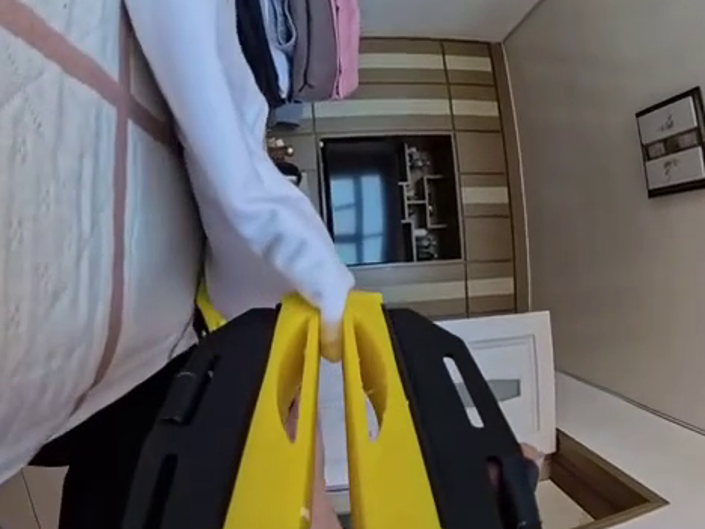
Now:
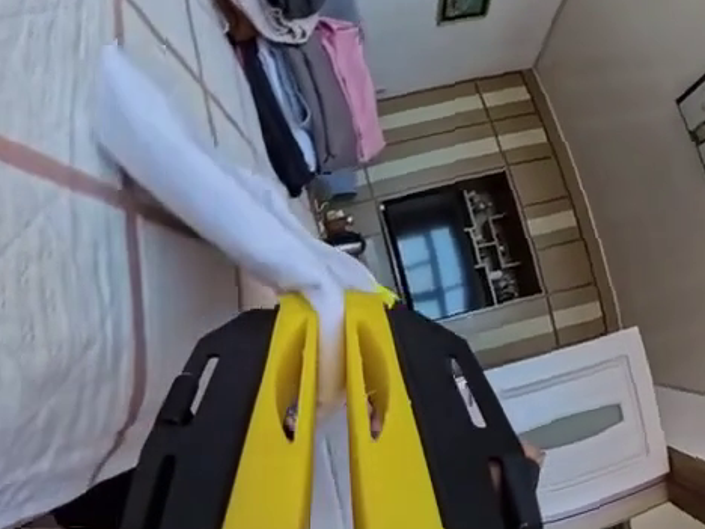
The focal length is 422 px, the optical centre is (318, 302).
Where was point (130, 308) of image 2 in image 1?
[109, 241]
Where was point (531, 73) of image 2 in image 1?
[498, 47]
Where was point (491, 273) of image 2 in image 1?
[416, 230]
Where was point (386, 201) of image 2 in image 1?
[326, 138]
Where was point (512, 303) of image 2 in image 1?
[430, 264]
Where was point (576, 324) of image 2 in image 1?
[487, 296]
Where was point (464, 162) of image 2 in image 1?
[412, 117]
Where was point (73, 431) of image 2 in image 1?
[29, 409]
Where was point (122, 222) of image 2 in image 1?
[113, 125]
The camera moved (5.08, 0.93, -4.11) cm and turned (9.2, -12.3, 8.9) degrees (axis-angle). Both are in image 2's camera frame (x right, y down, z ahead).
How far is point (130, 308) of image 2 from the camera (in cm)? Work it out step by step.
In image 1: (109, 241)
Lens distortion: too large to triangulate
Depth by eye ≈ 21.1 cm
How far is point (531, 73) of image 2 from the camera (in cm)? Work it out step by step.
In image 1: (498, 47)
Lens distortion: too large to triangulate
Depth by eye ≈ 326.1 cm
